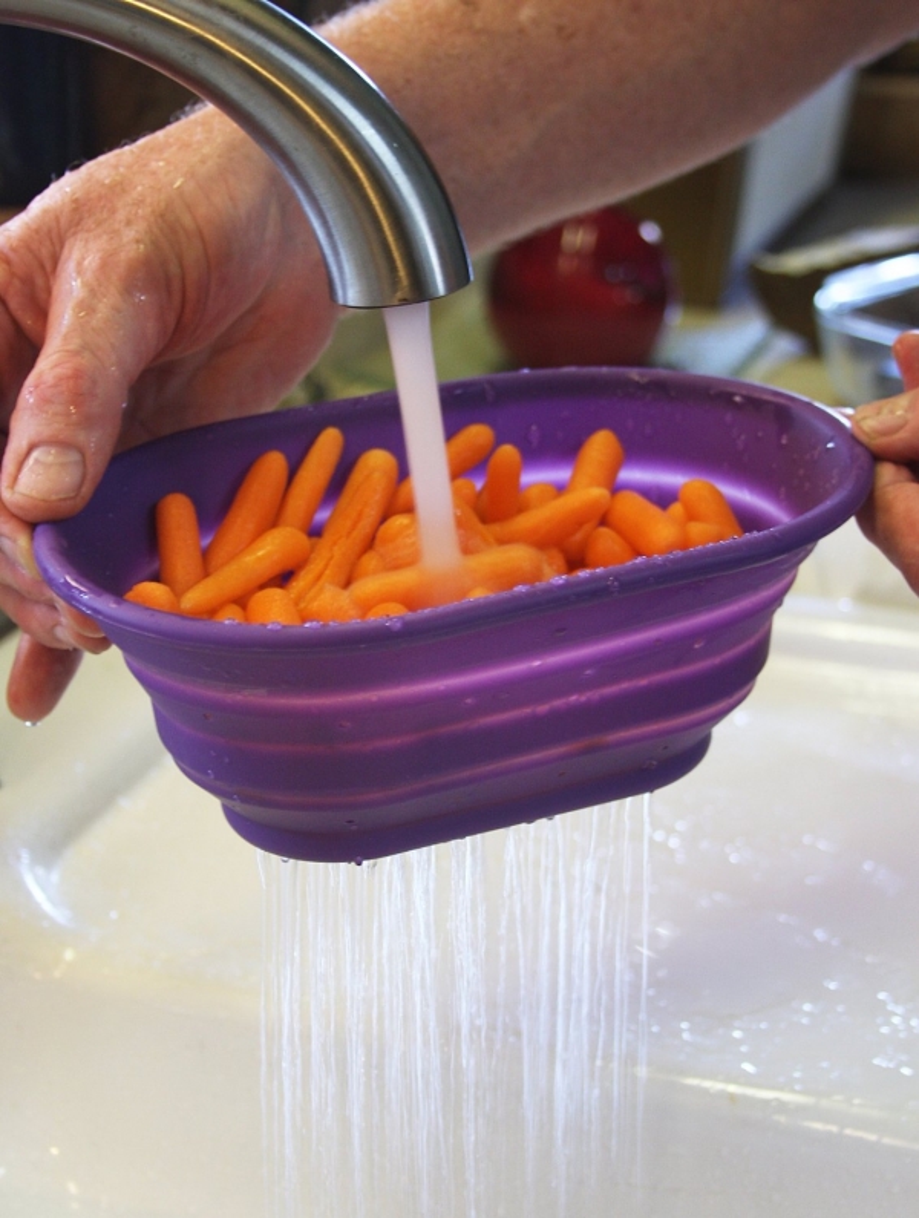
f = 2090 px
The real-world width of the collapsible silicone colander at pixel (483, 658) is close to 11.1 centimeters.
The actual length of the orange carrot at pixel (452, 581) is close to 5.2 centimeters.
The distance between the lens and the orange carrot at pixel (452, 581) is 55.4 centimeters.
